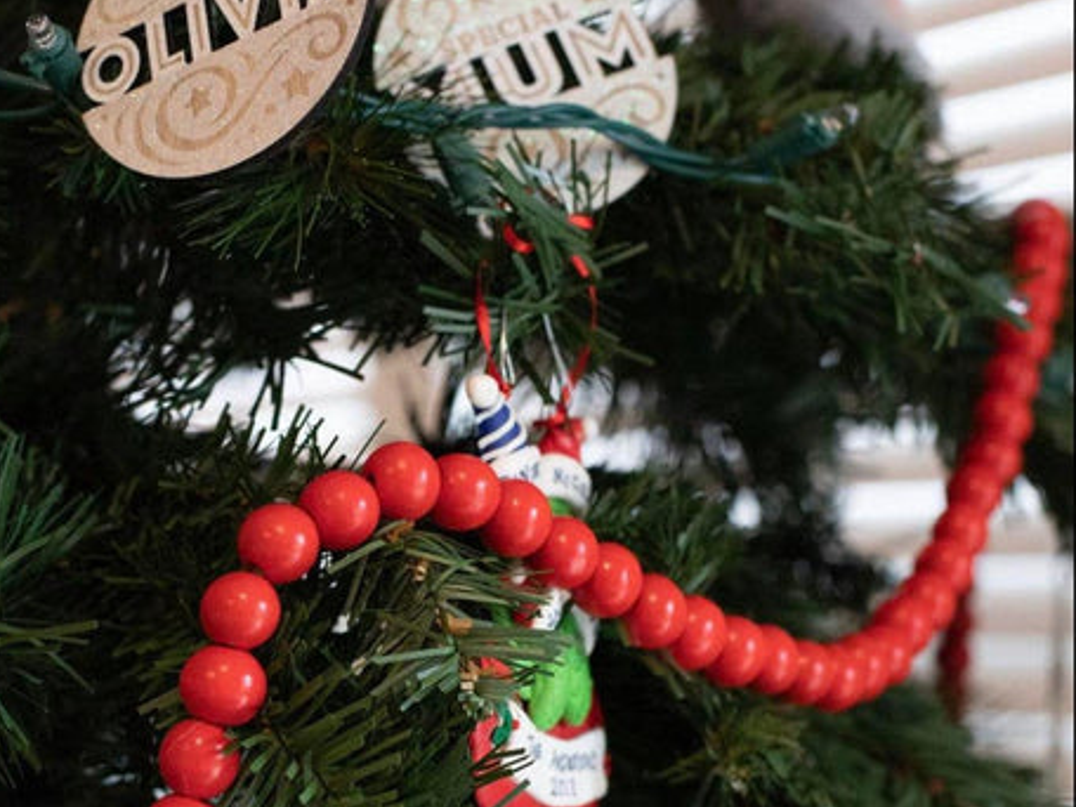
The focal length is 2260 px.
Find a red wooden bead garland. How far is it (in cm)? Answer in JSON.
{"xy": [602, 572], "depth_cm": 51.6}
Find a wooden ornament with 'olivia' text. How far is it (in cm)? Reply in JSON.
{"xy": [222, 22], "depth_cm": 46.7}
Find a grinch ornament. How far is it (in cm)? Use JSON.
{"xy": [562, 685], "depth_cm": 52.3}
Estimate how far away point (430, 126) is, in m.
0.490
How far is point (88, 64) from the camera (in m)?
0.471
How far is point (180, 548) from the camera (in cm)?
49.9
